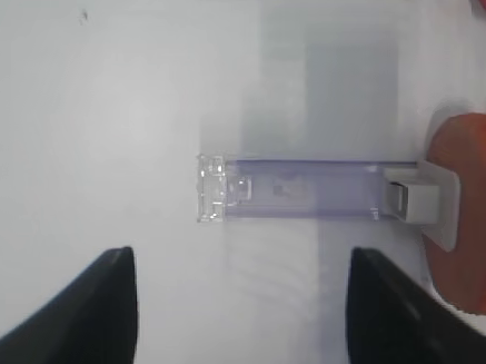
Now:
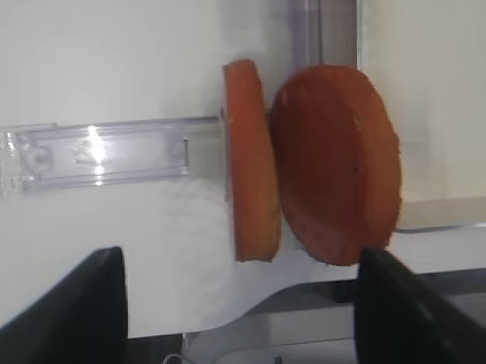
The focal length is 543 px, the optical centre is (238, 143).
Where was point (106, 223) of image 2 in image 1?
[296, 255]
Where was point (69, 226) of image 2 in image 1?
[261, 254]
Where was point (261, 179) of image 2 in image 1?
out of view
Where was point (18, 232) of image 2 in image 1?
[213, 255]
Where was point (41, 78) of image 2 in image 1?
[254, 112]
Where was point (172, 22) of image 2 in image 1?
[383, 69]
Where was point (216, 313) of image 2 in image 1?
hidden
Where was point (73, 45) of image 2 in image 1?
[288, 83]
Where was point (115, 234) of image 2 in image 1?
[303, 266]
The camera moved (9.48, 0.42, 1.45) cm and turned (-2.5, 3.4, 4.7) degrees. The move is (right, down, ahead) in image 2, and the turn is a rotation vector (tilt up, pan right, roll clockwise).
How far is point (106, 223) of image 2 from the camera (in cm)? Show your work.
Match in image 1: (296, 255)
Lens distortion: small
With the camera's turn undone = (296, 255) rotated by (2.5, -3.4, -4.7) degrees = (271, 226)
Disparity in x = 271 − 106 = 165 px
Pixels from centre = 271 − 238 = 33 px
Depth = (focal length × move right − pixels from centre × move ahead) ÷ disparity = (543 × 9.48 − 33 × 1.45) ÷ 165 = (5147.64 − 47.85) ÷ 165 = 5099.79 ÷ 165 = 30.9 cm
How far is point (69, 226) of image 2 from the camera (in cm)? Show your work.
Match in image 1: (261, 254)
Lens distortion: small
With the camera's turn undone = (261, 254) rotated by (2.5, -3.4, -4.7) degrees = (237, 229)
Disparity in x = 237 − 69 = 168 px
Pixels from centre = 237 − 238 = -1 px
Depth = (focal length × move right − pixels from centre × move ahead) ÷ disparity = (543 × 9.48 − (-1) × 1.45) ÷ 168 = (5147.64 − (-1.45)) ÷ 168 = 5149.09 ÷ 168 = 30.6 cm
